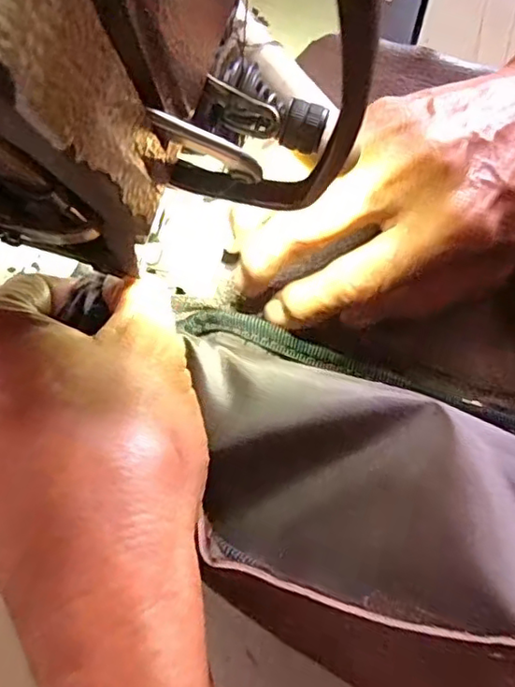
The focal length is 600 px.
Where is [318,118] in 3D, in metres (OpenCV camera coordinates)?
(0.015, -0.055, 0.140)

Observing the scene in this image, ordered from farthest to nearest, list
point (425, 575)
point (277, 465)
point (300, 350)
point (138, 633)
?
point (300, 350)
point (277, 465)
point (425, 575)
point (138, 633)

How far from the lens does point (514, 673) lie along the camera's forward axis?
12.0 centimetres

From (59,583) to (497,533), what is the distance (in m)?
0.105

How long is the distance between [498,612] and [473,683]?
3.0 cm

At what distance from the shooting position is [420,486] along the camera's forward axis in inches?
6.86

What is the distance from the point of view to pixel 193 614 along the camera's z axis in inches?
5.65

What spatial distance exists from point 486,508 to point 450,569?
0.063 feet

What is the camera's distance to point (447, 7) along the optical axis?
265 mm

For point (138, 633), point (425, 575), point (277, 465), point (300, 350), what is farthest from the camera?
point (300, 350)

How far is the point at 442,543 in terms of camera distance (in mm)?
162

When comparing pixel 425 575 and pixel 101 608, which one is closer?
pixel 101 608

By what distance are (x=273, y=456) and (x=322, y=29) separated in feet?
0.661

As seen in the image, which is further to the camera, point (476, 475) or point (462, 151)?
point (462, 151)

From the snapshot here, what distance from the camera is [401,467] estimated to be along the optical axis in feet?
0.587

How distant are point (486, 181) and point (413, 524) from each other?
113 mm

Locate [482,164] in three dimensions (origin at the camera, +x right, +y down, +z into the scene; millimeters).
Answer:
(79, -63, 200)

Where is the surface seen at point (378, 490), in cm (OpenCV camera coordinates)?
(3.4, 3.9, 17.7)

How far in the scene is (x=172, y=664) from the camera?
0.137m

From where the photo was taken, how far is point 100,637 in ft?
0.445

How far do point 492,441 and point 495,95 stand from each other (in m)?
0.129

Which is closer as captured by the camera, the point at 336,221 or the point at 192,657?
the point at 192,657

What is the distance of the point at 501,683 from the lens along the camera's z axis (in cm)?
12.1
